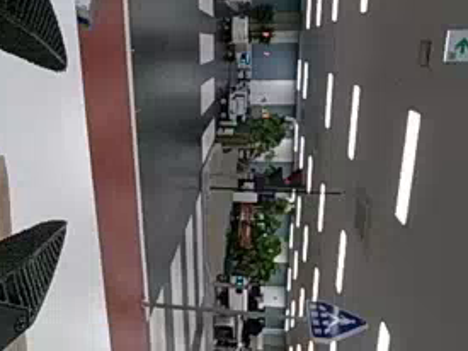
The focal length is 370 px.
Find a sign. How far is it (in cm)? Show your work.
Location: (336, 324)
Edges: (310, 322), (365, 322)
Size in the image = 365 - 310 = 55 px
Physical size ≈ 46.3 cm
Depth = focal length * physical size / size in the image = 370 * 46.3 / 55 = 311.5 cm
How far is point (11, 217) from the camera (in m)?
0.40
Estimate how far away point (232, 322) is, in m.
8.05
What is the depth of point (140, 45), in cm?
345.8
